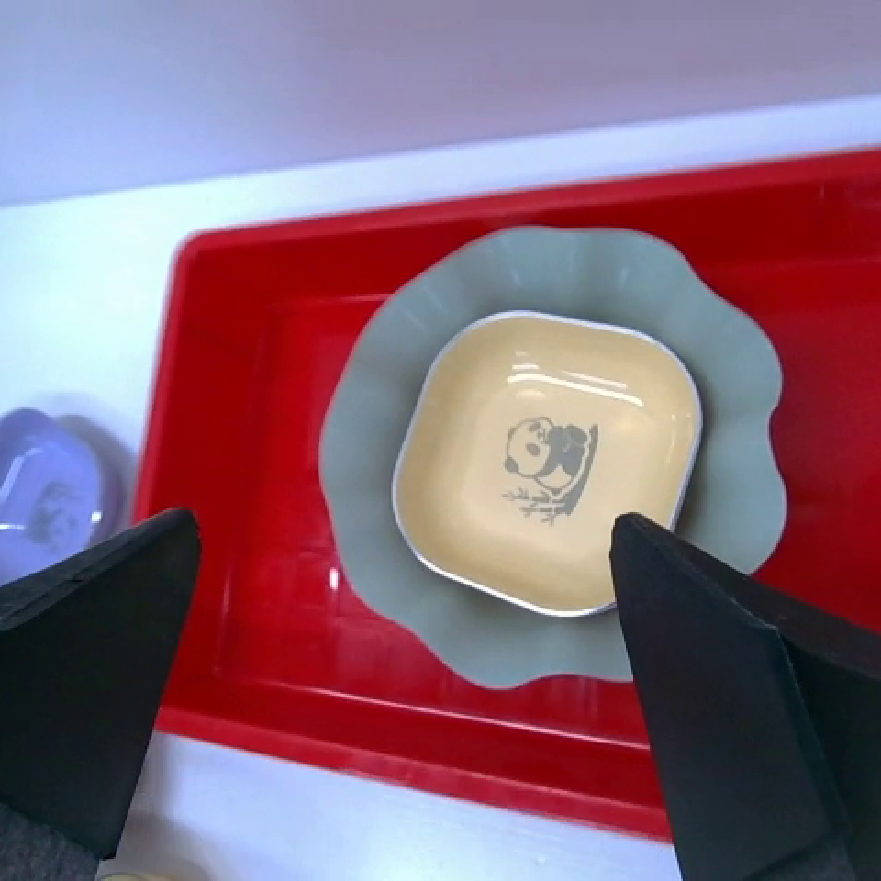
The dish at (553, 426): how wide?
~14cm

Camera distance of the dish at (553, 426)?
~39cm

